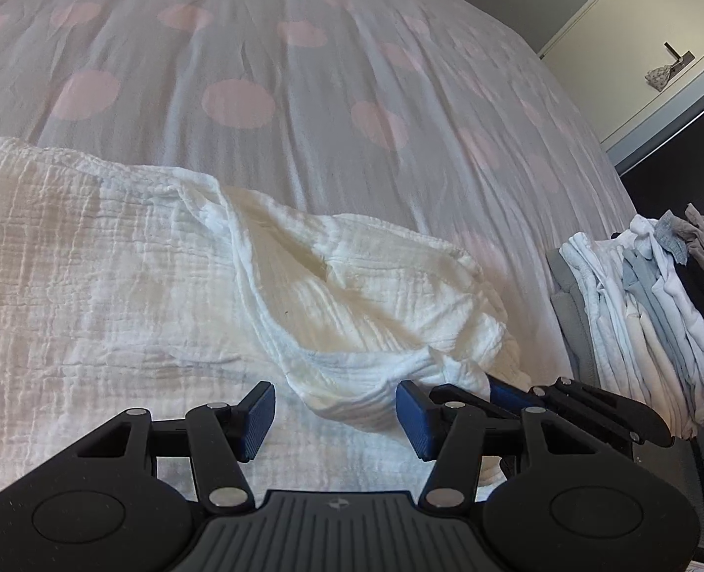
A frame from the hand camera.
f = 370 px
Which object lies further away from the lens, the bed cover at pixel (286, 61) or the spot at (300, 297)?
the bed cover at pixel (286, 61)
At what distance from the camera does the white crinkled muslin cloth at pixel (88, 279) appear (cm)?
approximately 17.6 cm
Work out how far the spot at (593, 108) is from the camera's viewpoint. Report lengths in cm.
approximately 157.4 cm
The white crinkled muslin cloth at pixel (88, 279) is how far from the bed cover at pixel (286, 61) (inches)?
approximately 12.6 in
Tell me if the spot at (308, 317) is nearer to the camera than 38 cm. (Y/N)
Y
